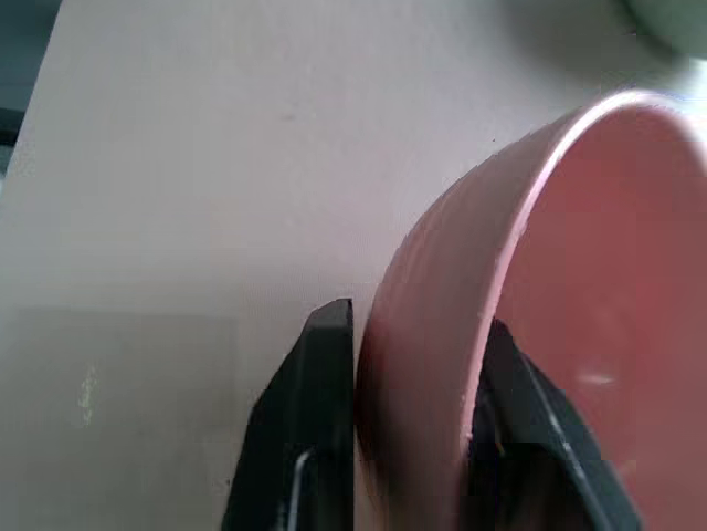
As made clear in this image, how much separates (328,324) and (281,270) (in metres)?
0.07

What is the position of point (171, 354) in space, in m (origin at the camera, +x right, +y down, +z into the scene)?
(-0.052, 0.026, 0.128)

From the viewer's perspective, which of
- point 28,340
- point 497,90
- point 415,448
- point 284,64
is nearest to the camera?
point 415,448

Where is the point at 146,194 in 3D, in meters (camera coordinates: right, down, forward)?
(-0.064, -0.023, 0.138)

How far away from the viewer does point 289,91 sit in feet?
0.55

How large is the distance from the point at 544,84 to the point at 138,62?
184 mm

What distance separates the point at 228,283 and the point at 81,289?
4.1 centimetres

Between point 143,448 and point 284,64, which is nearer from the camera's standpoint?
point 143,448

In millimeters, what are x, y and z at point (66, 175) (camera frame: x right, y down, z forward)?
(-86, -28, 131)

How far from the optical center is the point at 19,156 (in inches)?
5.05

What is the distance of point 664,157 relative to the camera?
0.270 feet

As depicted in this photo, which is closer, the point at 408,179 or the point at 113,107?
the point at 113,107

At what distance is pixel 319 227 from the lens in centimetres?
15.5

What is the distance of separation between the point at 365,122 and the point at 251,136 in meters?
0.05

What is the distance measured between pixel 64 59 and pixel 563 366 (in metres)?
0.19

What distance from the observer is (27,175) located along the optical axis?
5.02 inches

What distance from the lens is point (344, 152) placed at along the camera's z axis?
16.7 cm

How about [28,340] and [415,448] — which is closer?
[415,448]

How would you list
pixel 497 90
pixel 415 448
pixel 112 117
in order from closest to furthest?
1. pixel 415 448
2. pixel 112 117
3. pixel 497 90

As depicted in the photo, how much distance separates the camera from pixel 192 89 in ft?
0.50

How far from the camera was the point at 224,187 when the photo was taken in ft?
0.48

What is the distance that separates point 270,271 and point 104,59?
0.09m

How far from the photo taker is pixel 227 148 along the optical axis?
151 mm
